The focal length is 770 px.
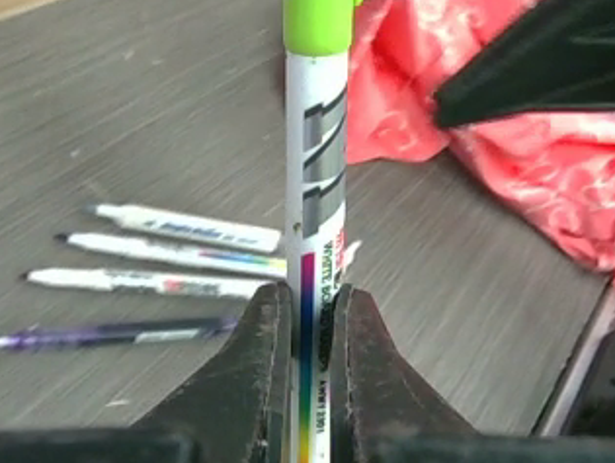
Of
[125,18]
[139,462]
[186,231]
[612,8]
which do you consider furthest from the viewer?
[125,18]

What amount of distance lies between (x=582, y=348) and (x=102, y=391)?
0.334 m

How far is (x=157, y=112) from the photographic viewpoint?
448 millimetres

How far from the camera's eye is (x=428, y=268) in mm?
492

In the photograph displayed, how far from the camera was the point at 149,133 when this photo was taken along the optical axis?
0.436 metres

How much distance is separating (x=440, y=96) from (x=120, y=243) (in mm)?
230

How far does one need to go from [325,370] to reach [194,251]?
270mm

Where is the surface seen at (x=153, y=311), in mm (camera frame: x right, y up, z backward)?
(-75, -39, -376)

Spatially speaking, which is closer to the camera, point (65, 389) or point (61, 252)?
point (65, 389)

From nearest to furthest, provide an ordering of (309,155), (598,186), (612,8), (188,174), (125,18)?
1. (309,155)
2. (612,8)
3. (188,174)
4. (125,18)
5. (598,186)

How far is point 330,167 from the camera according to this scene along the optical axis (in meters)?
0.128

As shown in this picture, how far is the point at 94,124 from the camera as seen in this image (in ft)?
1.380

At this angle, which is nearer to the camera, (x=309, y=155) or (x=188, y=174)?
(x=309, y=155)

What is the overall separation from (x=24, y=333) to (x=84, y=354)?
2.9 cm

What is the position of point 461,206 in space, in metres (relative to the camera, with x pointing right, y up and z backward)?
(0.109, 0.018, -0.542)

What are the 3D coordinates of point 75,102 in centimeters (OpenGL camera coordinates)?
(-12.8, 7.1, -42.1)

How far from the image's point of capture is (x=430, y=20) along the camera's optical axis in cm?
48.6

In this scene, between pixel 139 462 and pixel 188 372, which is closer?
pixel 139 462

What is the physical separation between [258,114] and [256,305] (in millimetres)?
370

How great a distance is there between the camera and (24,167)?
0.384 metres

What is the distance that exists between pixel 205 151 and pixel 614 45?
0.974 feet

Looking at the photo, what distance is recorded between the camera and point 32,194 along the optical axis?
14.89 inches

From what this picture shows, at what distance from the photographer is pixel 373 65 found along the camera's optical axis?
0.506m
